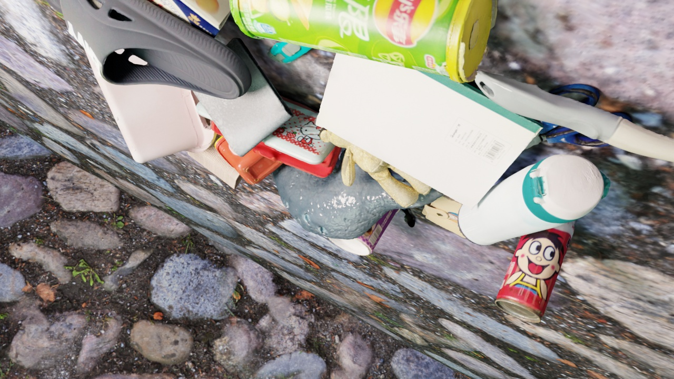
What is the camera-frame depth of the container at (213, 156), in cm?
88.1
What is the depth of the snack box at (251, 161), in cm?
76.6
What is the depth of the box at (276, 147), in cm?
66.6
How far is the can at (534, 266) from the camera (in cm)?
57.5
